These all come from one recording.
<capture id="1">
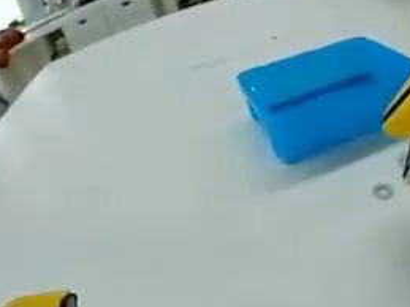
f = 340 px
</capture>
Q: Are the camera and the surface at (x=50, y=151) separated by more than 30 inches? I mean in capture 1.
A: No
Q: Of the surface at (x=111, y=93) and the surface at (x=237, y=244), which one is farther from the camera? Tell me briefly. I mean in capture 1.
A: The surface at (x=111, y=93) is the farther one.
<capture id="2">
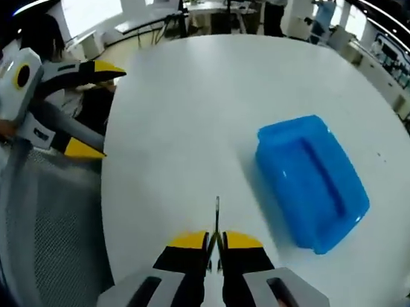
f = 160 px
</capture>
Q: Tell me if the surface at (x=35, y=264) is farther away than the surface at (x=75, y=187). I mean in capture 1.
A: No
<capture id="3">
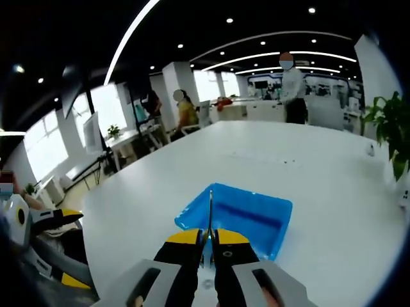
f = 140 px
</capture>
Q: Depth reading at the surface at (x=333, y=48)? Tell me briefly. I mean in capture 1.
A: Approximately 14.0 inches.
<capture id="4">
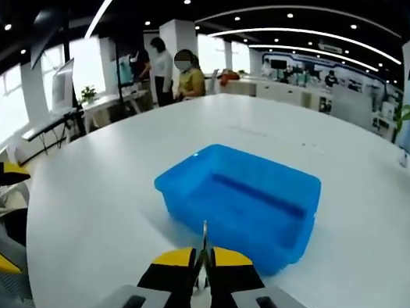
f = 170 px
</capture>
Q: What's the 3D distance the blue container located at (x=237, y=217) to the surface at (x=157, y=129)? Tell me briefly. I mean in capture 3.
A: About 95.4 inches.
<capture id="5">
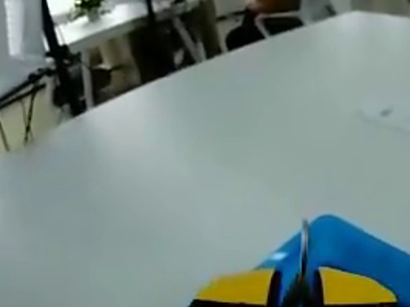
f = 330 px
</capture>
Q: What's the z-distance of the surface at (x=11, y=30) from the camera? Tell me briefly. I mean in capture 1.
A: About 103.9 inches.
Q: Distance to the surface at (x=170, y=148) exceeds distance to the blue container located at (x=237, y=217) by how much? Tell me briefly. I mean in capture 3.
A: Close to 19.6 inches.
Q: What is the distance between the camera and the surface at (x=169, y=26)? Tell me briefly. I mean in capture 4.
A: I'd say 122.2 inches.
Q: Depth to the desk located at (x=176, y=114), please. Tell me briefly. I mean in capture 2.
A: It's about 10.8 inches away.
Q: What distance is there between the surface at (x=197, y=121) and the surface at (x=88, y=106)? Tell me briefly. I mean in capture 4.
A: Roughly 79.6 inches in a straight line.
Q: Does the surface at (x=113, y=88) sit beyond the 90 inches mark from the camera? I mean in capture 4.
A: Yes
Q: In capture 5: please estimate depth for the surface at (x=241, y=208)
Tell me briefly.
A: I'd estimate 12.9 inches.
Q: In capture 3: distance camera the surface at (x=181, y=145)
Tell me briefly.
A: Roughly 28.7 inches.
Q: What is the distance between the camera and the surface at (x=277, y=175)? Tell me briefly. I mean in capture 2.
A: The surface at (x=277, y=175) sits about 6.6 inches away.
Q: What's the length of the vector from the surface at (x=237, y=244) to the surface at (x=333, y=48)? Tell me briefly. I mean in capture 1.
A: ~10.0 inches
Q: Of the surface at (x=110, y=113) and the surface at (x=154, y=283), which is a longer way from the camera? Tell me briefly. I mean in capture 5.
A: The surface at (x=110, y=113) is deeper.
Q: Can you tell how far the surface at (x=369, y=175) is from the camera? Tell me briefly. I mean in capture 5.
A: That's 12.3 inches.
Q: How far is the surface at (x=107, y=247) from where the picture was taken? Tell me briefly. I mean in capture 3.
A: Around 8.1 inches.
